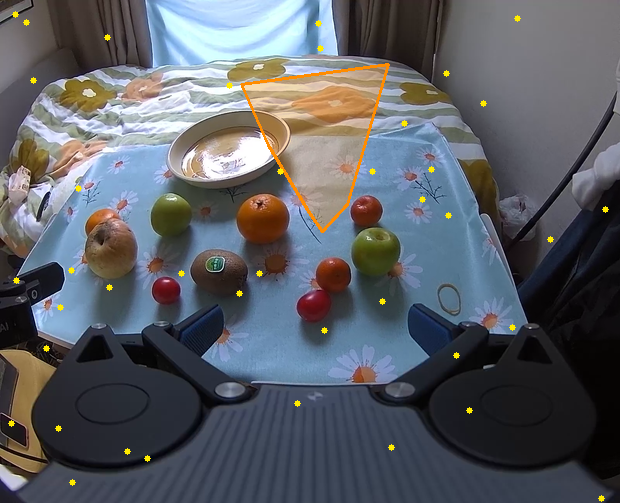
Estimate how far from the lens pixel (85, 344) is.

Estimated at 6.5cm.

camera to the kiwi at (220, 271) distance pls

About 27.8cm from the camera.

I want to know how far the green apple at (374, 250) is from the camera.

Estimated at 28.4cm.

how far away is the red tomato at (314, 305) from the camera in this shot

About 27.2cm from the camera.

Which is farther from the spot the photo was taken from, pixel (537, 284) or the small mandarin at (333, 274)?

Pixel (537, 284) sits farther back.

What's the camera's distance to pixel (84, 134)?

86.7cm or so.

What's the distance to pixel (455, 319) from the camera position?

Looks like 27.8cm.

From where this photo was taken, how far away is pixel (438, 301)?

I'd say 29.3cm.

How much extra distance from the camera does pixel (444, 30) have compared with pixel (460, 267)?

Estimated 73.4cm.

